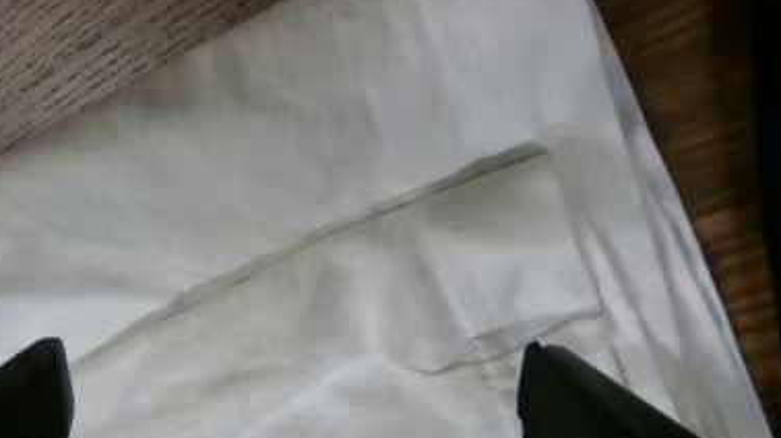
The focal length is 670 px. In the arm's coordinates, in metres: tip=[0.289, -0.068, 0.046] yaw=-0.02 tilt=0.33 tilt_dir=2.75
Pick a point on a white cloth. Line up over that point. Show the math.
White cloth: at (364, 203)
Going straight down, the gripper lands at: (382, 228)
Offset right in the image ≈ -0.005 m
Offset up in the image ≈ 0.004 m
Image right, in the arm's axes = (cos(yaw), sin(yaw)) = (cos(-0.02), sin(-0.02)) = (1.000, -0.020)
Image up, in the arm's axes = (-sin(yaw), cos(yaw)) = (0.020, 1.000)
Move = offset right × image right + offset up × image up = -0.005 × (1.000, -0.020) + 0.004 × (0.020, 1.000) = (-0.005, 0.004) m
New position = tip + move = (0.289, -0.068) + (-0.005, 0.004) = (0.284, -0.064) m
Distance to move = √((-0.005)² + 0.004²) = 0.006 m
Lined up before the move (within 0.02 m)? 0.006 < 0.02, so yes
